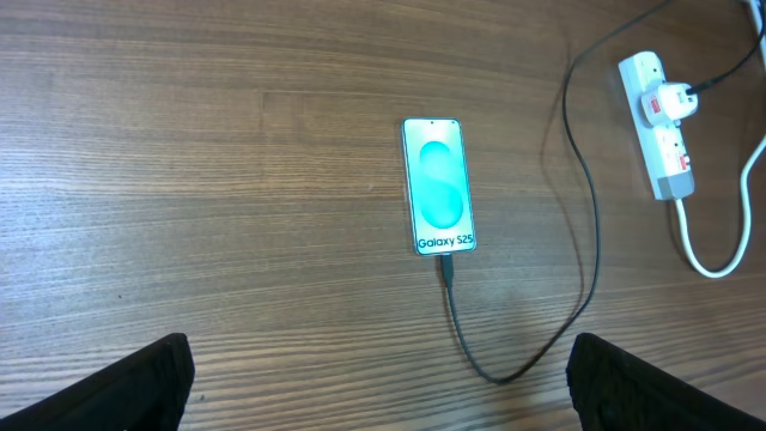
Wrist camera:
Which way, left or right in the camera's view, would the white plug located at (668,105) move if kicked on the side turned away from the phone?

left

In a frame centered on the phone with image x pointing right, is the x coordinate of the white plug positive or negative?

positive

